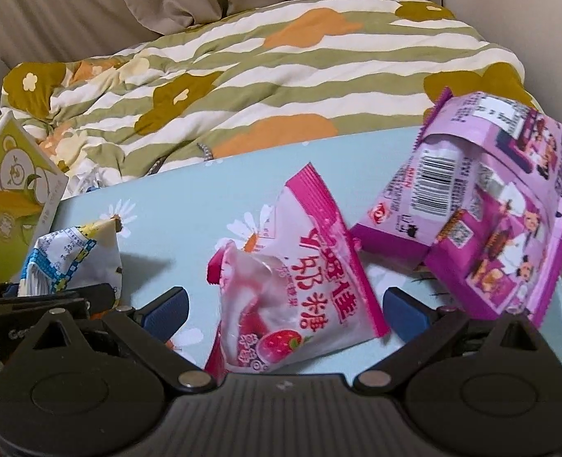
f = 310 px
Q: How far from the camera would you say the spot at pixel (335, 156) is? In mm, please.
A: The depth is 207 mm.
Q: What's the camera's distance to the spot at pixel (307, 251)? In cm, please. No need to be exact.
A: Its depth is about 13 cm.
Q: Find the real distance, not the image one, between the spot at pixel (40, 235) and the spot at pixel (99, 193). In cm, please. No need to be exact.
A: They're about 8 cm apart.
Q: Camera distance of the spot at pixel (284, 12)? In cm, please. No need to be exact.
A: It's 73 cm away.
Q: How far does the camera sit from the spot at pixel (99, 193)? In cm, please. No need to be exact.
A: I'd say 27 cm.
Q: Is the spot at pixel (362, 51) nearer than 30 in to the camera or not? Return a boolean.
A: True
